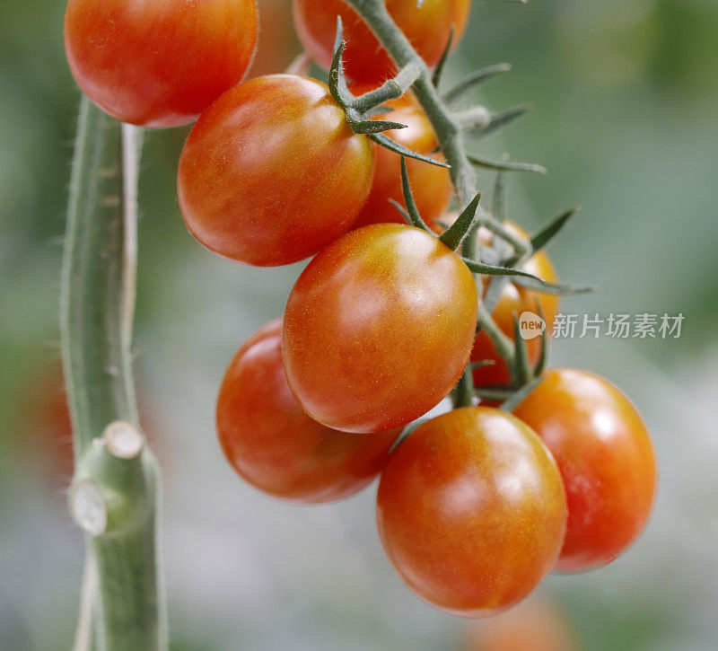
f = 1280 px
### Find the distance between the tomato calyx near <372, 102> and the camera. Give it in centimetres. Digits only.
18.5

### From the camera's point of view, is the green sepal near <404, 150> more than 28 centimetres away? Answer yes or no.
No

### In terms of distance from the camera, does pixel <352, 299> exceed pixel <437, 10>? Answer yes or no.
No

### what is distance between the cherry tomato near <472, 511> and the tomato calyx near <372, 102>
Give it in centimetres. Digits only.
6.4

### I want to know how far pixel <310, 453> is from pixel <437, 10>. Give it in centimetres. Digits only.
7.8

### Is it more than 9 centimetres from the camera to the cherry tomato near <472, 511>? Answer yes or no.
Yes

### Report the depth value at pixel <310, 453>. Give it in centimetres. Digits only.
21.2

